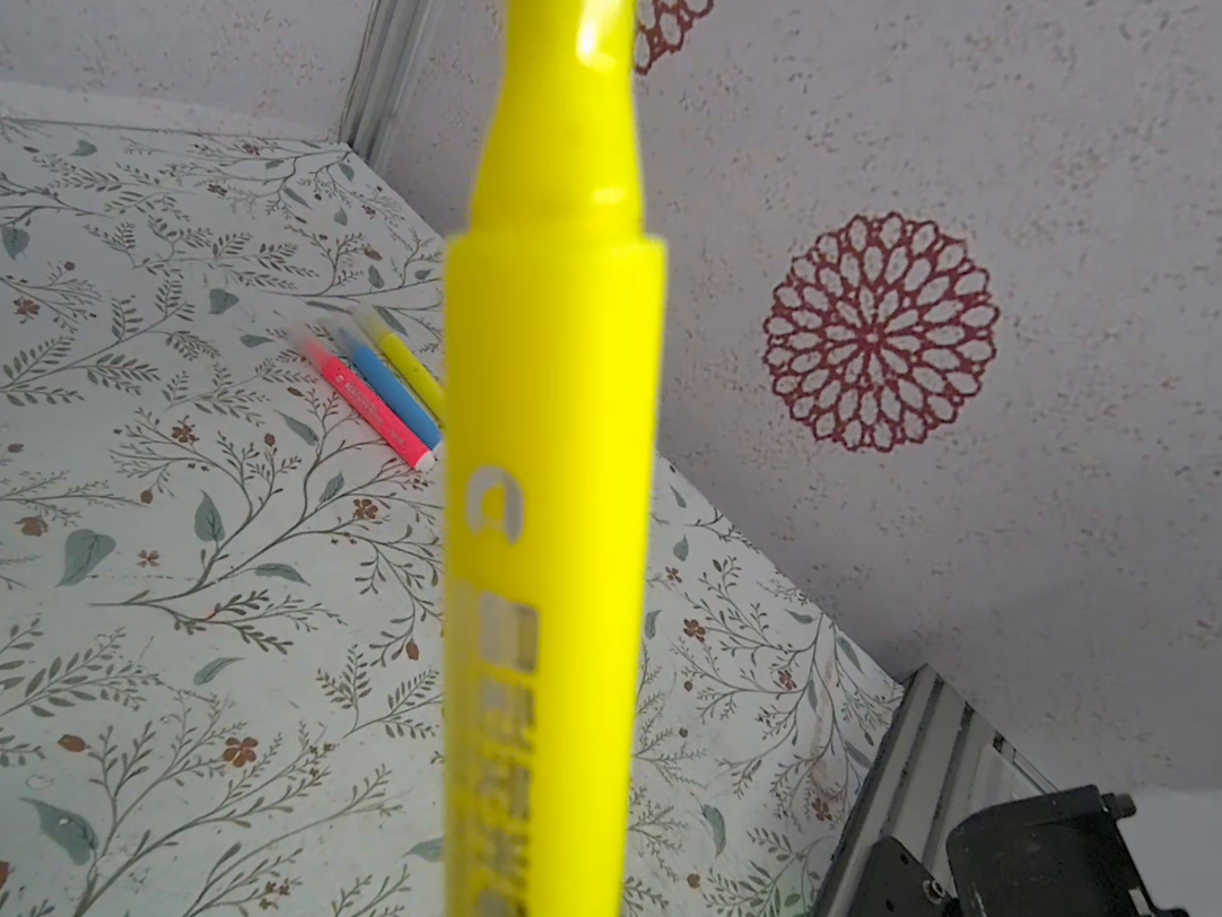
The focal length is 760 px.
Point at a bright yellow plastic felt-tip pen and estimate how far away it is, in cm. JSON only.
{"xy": [551, 278], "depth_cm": 4.8}
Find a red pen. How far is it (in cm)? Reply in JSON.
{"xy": [333, 368], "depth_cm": 50.8}
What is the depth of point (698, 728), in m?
0.46
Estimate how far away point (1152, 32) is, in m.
0.45
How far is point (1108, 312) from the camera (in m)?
0.50
